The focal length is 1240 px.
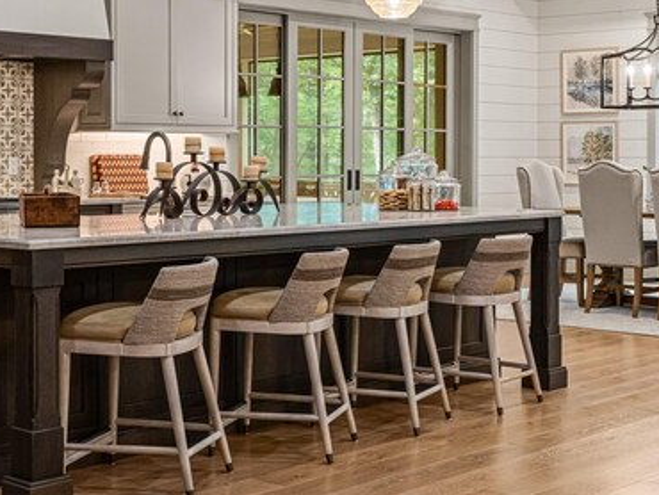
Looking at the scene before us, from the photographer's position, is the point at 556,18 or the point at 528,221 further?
the point at 556,18

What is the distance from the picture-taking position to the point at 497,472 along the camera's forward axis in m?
4.45

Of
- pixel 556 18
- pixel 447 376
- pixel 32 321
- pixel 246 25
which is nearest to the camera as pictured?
pixel 32 321

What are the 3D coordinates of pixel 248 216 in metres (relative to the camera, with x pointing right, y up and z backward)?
(-0.35, 0.14, -5.36)

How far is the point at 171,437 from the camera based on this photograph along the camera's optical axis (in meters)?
4.87

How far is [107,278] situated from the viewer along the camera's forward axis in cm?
468

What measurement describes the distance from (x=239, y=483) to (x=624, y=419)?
187 centimetres

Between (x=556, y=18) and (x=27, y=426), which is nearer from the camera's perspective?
(x=27, y=426)

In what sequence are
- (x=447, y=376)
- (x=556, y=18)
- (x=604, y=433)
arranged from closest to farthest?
(x=604, y=433) < (x=447, y=376) < (x=556, y=18)

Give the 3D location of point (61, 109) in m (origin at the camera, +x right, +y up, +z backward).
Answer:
(-1.61, 0.83, -7.44)

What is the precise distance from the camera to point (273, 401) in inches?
208

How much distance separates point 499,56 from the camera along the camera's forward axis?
35.1ft

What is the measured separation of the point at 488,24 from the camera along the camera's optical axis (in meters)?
10.6

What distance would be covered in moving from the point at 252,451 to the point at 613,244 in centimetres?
439

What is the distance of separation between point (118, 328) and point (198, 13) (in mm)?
4262

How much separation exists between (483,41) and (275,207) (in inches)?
199

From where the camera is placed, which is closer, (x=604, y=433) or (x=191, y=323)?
(x=191, y=323)

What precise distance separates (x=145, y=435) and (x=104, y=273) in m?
0.65

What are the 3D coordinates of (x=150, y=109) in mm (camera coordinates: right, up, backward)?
(-1124, 867, -7759)

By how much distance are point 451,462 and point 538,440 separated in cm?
51

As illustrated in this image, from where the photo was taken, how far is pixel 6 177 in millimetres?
7526

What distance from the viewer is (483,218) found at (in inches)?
223

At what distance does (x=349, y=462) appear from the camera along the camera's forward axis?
4.62 metres
